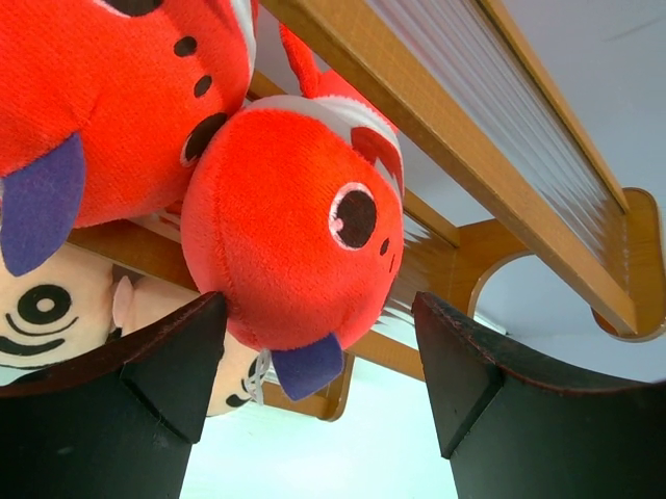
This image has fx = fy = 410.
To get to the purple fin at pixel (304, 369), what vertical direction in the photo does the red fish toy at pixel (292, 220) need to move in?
down

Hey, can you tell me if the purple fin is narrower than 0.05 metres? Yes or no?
yes

